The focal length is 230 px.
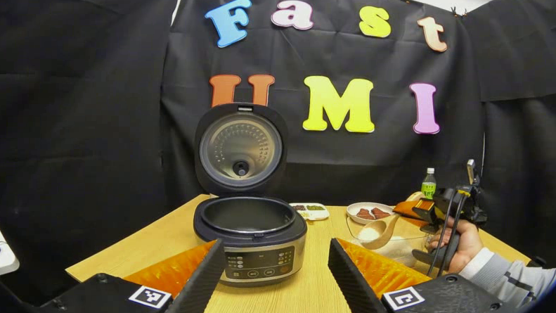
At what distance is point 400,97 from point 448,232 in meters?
0.901

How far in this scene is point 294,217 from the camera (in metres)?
0.444

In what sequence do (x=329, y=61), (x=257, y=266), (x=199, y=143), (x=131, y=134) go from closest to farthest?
(x=257, y=266), (x=199, y=143), (x=131, y=134), (x=329, y=61)

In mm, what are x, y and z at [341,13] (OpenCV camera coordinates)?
(342, -892, 960)

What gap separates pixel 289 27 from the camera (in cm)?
99.0

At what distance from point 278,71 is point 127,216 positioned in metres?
1.088

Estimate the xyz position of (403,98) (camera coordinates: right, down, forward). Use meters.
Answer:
(0.628, -0.323, 0.966)

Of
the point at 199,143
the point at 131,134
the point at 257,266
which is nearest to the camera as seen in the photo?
the point at 257,266

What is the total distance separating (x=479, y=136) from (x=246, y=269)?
136.7 centimetres

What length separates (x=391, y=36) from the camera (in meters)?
0.949

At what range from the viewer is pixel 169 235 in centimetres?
54.9

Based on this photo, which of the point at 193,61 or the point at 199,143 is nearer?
the point at 199,143

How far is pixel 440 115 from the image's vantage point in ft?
3.076

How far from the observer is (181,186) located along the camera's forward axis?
1102 millimetres

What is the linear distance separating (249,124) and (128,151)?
72.4 cm

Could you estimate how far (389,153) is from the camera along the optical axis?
3.257 ft

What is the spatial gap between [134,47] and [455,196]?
1.301m

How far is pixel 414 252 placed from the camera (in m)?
0.303

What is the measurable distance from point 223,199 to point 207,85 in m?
0.789

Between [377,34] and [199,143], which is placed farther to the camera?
[377,34]

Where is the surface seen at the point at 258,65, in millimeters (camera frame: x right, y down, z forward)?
(-102, -512, 1025)

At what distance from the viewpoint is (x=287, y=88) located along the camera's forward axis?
1.025m
